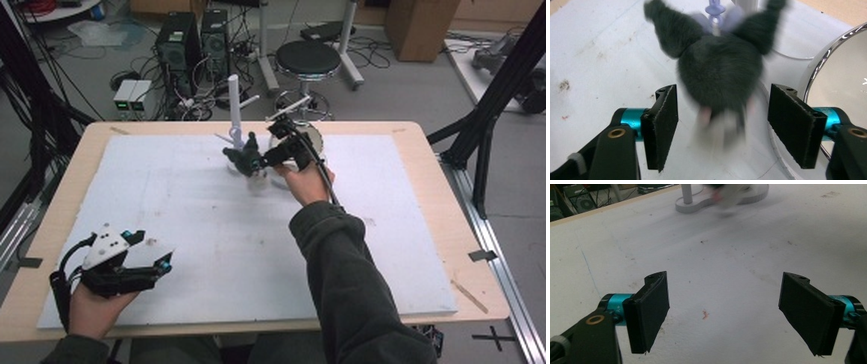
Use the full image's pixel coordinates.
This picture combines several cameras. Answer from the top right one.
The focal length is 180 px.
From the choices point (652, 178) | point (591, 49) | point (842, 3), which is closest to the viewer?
point (652, 178)

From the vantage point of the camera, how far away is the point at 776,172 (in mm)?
183

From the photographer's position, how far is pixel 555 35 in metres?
0.325

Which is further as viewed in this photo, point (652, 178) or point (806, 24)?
point (806, 24)

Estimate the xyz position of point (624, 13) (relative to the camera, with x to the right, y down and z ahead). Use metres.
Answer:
(-0.150, -0.136, 0.314)

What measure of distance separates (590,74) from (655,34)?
0.119 meters

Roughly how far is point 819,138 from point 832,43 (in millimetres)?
95

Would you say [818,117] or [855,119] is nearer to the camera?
[818,117]

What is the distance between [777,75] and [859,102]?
3.20 inches

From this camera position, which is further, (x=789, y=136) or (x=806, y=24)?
(x=806, y=24)

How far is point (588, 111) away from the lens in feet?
0.817

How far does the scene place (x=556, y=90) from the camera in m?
0.275

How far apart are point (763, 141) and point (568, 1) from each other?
0.452m

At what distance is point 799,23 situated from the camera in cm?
24.2

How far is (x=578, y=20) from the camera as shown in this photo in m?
0.329

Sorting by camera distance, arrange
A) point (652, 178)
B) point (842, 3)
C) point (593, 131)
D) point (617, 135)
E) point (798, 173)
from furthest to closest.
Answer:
point (842, 3)
point (593, 131)
point (652, 178)
point (798, 173)
point (617, 135)

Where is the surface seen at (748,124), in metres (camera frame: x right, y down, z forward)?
(0.046, 0.039, 0.204)

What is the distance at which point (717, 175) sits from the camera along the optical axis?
190 mm

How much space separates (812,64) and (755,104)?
8.5 centimetres

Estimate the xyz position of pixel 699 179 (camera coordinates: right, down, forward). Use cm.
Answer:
(-1.0, 9.6, 19.1)

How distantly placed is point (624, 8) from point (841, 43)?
33.2cm

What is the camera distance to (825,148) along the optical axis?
0.333 feet

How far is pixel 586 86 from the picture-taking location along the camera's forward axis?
0.266 meters
